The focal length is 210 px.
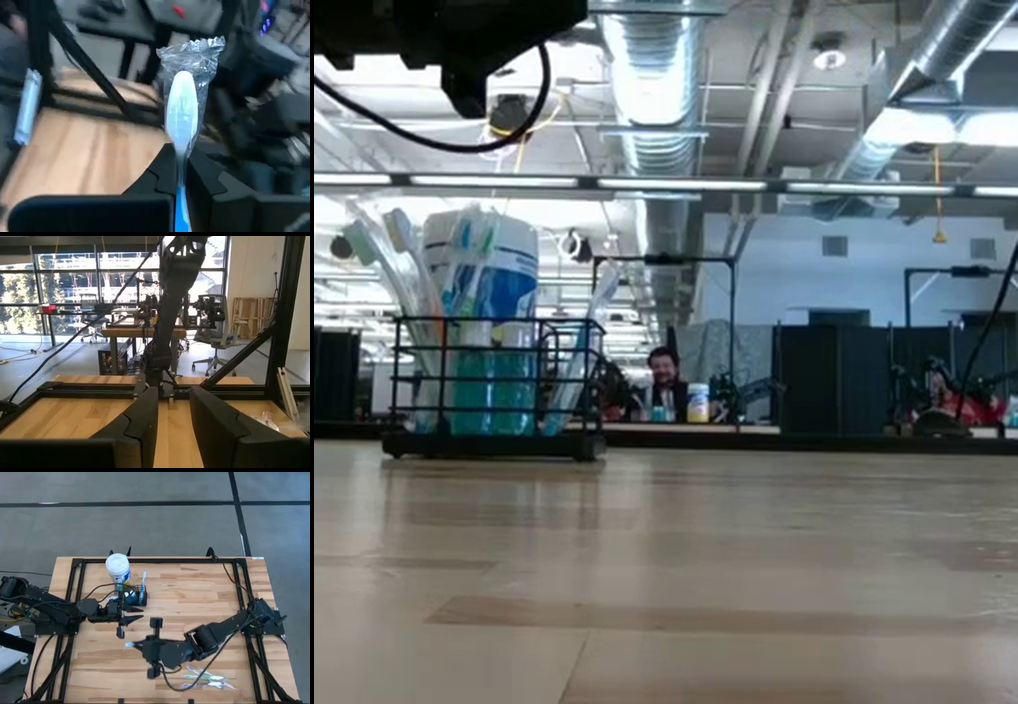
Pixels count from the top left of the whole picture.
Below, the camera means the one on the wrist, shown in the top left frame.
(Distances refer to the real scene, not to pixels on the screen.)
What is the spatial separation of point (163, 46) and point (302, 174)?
771 mm

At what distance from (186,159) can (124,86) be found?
1.945ft

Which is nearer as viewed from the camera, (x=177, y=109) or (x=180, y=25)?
(x=177, y=109)

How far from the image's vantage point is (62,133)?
485mm

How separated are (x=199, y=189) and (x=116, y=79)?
637 millimetres

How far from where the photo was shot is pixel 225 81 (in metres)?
0.276

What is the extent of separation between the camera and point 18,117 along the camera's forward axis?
447 millimetres

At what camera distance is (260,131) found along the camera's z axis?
0.693 feet

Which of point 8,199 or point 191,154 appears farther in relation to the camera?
point 8,199

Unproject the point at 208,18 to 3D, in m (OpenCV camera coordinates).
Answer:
(0.251, -0.460, 0.976)

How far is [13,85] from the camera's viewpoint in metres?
0.524

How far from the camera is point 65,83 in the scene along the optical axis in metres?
0.591

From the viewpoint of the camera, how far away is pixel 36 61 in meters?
0.424

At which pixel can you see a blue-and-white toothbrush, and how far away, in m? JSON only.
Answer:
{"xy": [181, 110], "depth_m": 0.096}

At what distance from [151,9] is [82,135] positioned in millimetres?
610

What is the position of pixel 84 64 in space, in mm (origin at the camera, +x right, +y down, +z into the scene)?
(-153, -112, 456)

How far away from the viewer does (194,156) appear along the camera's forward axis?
0.088 meters

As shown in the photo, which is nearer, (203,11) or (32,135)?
(32,135)
